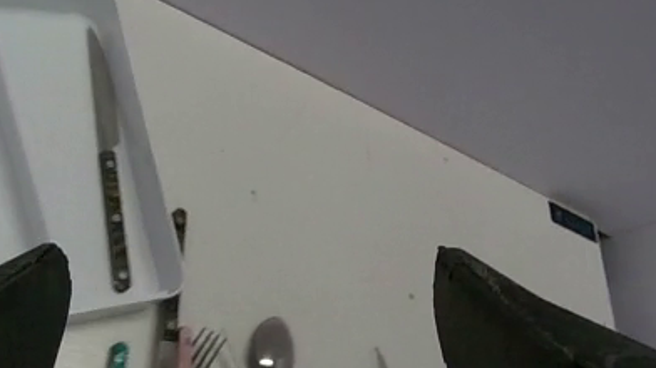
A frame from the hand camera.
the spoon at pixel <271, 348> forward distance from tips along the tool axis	16.2 centimetres
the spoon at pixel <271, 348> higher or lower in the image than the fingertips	lower
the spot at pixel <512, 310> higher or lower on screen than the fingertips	lower
